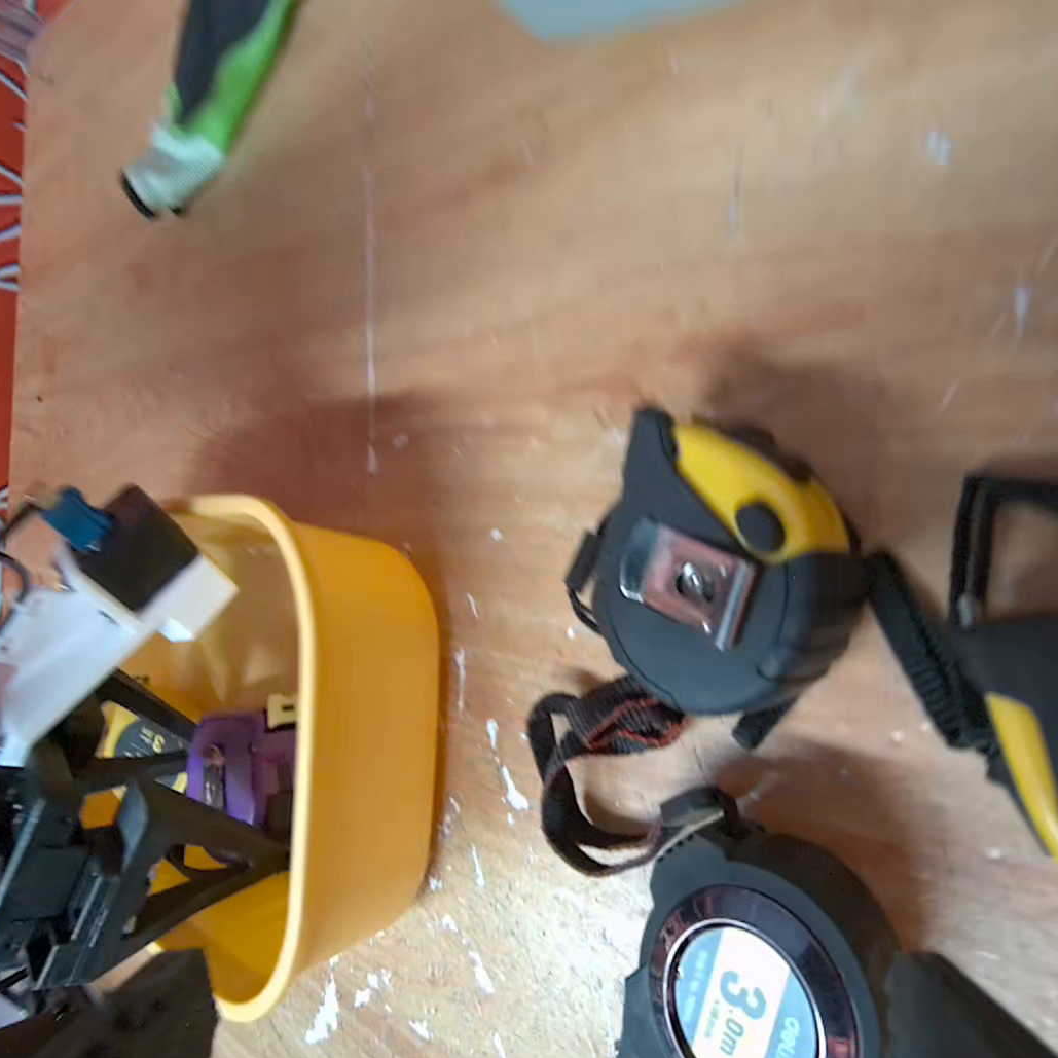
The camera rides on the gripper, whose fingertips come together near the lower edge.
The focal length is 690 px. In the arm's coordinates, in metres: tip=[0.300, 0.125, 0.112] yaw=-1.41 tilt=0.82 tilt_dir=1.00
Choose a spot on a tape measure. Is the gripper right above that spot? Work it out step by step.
Tape measure: at (749, 1047)
Where the gripper would land: (774, 861)
Gap right in the picture: about -0.004 m
Gap up in the picture: about -0.037 m
Picture right, in the arm's axes = (cos(yaw), sin(yaw)) = (cos(-1.41), sin(-1.41)) = (0.160, -0.987)
Picture up, in the arm's axes = (-sin(yaw), cos(yaw)) = (0.987, 0.160)
Move = gap right * picture right + gap up * picture up = -0.004 * (0.160, -0.987) + (-0.037) * (0.987, 0.160) = (-0.037, -0.002) m
Goal = tip + move = (0.300, 0.125) + (-0.037, -0.002) = (0.263, 0.123) m
Distance to move = sqrt((-0.037)^2 + (-0.002)^2) = 0.037 m
Lined up (within 0.02 m)? 0.037 >= 0.02, so no
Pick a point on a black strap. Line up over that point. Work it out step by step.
Black strap: at (618, 717)
Where the gripper would land: (774, 861)
Gap right in the picture: about -0.048 m
Gap up in the picture: about 0.025 m
Picture right, in the arm's axes = (cos(yaw), sin(yaw)) = (cos(-1.41), sin(-1.41)) = (0.160, -0.987)
Picture up, in the arm's axes = (-sin(yaw), cos(yaw)) = (0.987, 0.160)
Move = gap right * picture right + gap up * picture up = -0.048 * (0.160, -0.987) + 0.025 * (0.987, 0.160) = (0.017, 0.051) m
Goal = tip + move = (0.300, 0.125) + (0.017, 0.051) = (0.317, 0.176) m
Distance to move = sqrt(0.017^2 + 0.051^2) = 0.054 m
Lined up before moving (within 0.02 m)? 0.054 >= 0.02, so no
